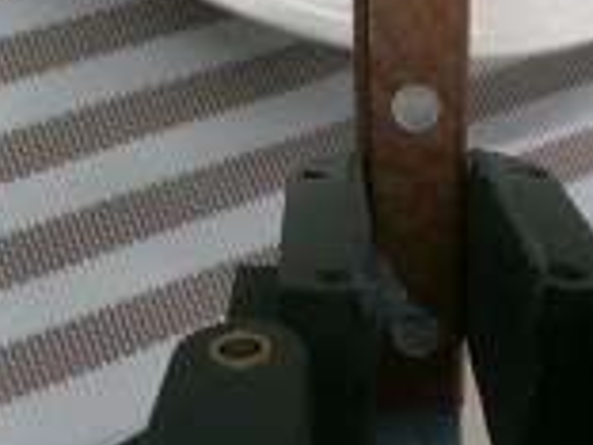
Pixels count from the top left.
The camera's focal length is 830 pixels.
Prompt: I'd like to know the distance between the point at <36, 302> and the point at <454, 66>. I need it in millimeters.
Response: 115mm

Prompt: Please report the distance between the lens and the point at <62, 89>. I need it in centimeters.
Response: 19.2cm

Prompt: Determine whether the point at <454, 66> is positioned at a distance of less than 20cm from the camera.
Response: Yep

